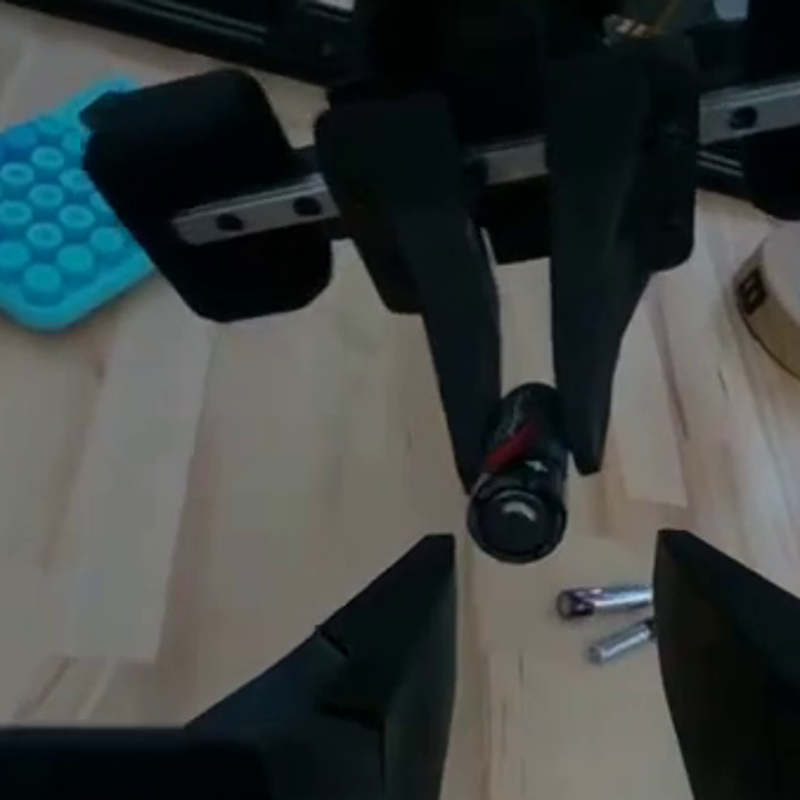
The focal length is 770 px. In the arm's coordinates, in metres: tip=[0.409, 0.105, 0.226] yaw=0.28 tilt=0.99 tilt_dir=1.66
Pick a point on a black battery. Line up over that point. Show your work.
Black battery: pixel (519, 517)
Going straight down, the gripper lands at: (543, 561)
Gap right in the image ≈ -0.004 m
Gap up in the image ≈ 0.004 m
Image right, in the arm's axes = (cos(yaw), sin(yaw)) = (cos(0.28), sin(0.28)) = (0.961, 0.276)
Image up, in the arm's axes = (-sin(yaw), cos(yaw)) = (-0.276, 0.961)
Move = gap right * image right + gap up * image up = -0.004 * (0.961, 0.276) + 0.004 * (-0.276, 0.961) = (-0.005, 0.003) m
New position = tip + move = (0.409, 0.105) + (-0.005, 0.003) = (0.404, 0.108) m
Length of the move = sqrt((-0.005)^2 + 0.003^2) = 0.006 m
Lined up before moving (within 0.02 m)? 0.006 < 0.02, so yes
